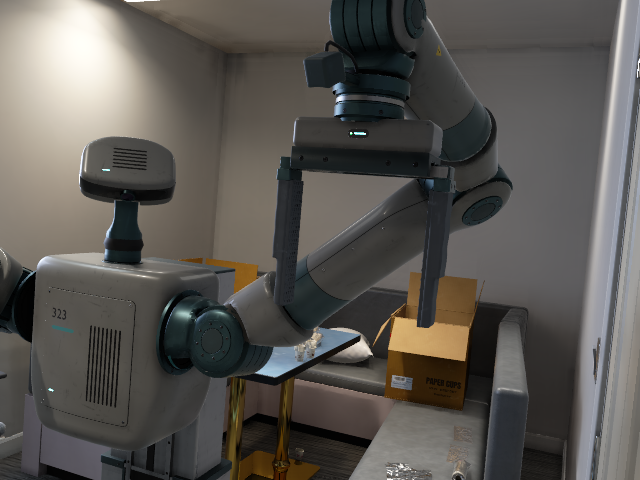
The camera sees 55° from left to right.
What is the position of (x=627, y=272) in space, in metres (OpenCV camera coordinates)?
(0.501, 0.053, 0.999)

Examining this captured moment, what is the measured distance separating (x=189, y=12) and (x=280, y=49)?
90.8 cm

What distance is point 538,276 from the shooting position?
157.15 inches

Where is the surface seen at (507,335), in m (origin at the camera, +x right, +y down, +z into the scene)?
(0.906, 0.462, 2.968)

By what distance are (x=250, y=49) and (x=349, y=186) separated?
1.305 m

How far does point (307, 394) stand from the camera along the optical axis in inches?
153.01

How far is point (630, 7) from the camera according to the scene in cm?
175.7

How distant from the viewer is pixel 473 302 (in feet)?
12.151

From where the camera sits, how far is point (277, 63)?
4.687 m

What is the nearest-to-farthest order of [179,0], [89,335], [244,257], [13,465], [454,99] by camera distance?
[454,99]
[89,335]
[13,465]
[179,0]
[244,257]

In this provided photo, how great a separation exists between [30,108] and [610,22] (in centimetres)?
314.4

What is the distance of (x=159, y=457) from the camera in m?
1.192

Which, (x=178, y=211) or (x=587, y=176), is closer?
(x=587, y=176)

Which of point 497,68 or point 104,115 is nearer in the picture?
point 104,115

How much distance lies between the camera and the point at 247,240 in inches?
189.77

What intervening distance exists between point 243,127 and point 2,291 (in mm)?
3901

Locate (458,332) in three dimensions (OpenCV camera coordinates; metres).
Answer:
(0.724, 0.484, 3.210)

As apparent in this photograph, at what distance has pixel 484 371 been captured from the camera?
13.195 feet

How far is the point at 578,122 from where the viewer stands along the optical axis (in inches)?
152.76

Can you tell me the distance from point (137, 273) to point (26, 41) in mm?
2688

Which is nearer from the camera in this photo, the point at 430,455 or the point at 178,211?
the point at 430,455

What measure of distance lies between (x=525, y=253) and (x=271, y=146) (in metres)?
2.025

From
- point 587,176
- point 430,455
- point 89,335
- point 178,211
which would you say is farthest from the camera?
point 178,211
